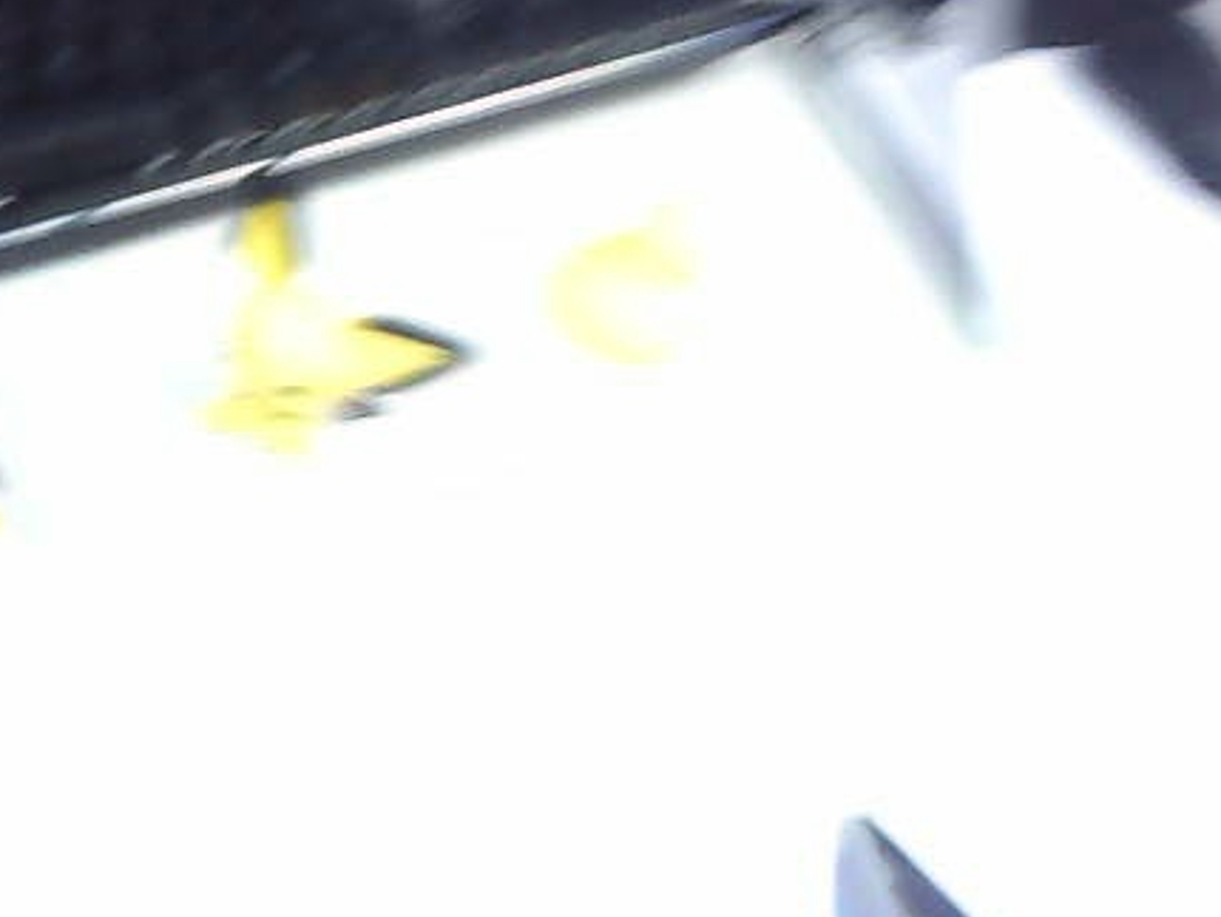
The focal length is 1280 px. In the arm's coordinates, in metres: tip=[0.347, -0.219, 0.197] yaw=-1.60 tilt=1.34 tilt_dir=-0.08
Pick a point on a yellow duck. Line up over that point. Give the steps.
Yellow duck: pixel (620, 290)
Going straight down, the gripper lands: below the image
Offset right in the image: about 0.089 m
Offset up in the image: about 0.249 m
Image right, in the arm's axes = (cos(yaw), sin(yaw)) = (cos(-1.60), sin(-1.60)) = (-0.029, -1.000)
Image up, in the arm's axes = (-sin(yaw), cos(yaw)) = (1.000, -0.029)
Move = offset right * image right + offset up * image up = 0.089 * (-0.029, -1.000) + 0.249 * (1.000, -0.029) = (0.246, -0.096) m
New position = tip + move = (0.347, -0.219) + (0.246, -0.096) = (0.593, -0.315) m
Length of the move = sqrt(0.246^2 + (-0.096)^2) = 0.264 m
Lined up to begin with (within 0.02 m)? 0.264 >= 0.02, so no
